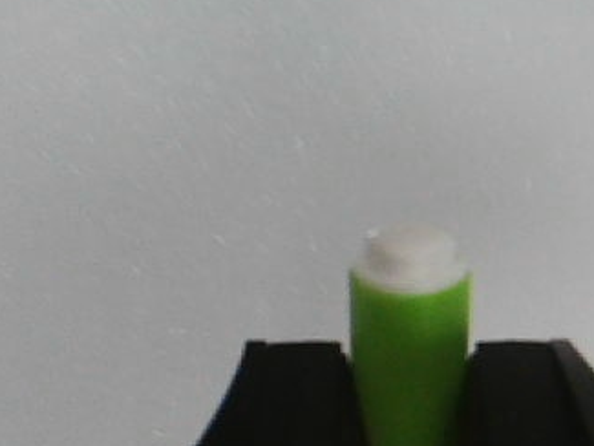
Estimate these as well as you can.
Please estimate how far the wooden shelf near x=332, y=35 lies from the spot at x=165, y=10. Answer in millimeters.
wooden shelf not found

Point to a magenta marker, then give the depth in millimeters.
no magenta marker in this image

I'd like the distance from the camera to the marker. Answer in millimeters.
110 mm

